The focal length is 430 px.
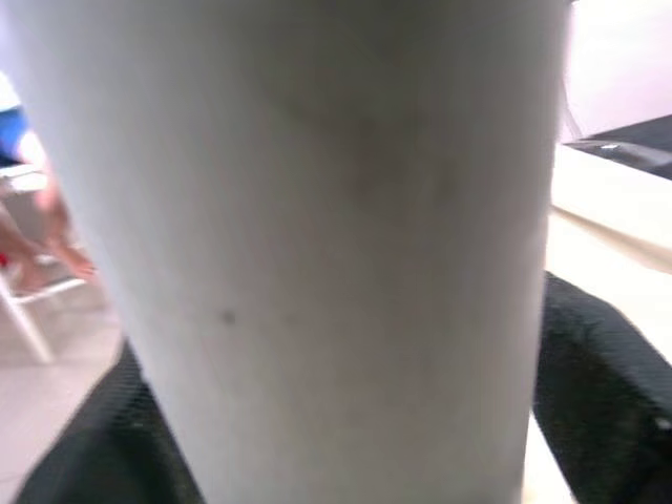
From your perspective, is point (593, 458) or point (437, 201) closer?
point (437, 201)

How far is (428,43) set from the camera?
35mm

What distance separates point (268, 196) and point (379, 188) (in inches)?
0.41

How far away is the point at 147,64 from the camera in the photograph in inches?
1.40

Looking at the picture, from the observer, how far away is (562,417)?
66 millimetres

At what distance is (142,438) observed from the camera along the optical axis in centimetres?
5.7

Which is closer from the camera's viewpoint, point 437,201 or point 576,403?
point 437,201

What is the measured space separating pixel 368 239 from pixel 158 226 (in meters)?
0.02

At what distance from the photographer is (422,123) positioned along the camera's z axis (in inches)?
1.49

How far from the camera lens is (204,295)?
45 millimetres

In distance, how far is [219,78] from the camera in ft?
0.12

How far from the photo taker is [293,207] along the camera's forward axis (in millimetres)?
40

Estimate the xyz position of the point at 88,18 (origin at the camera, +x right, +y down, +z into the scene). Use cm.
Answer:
(-2.1, -1.9, 3.5)

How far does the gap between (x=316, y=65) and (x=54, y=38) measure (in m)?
0.02

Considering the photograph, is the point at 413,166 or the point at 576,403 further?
the point at 576,403

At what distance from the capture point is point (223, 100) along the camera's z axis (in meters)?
0.04

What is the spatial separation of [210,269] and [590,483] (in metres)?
0.06

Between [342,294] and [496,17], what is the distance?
0.097 feet

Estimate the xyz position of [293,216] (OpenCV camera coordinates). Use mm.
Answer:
(-5, -3, 41)

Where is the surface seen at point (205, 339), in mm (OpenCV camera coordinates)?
(-15, 10, 48)
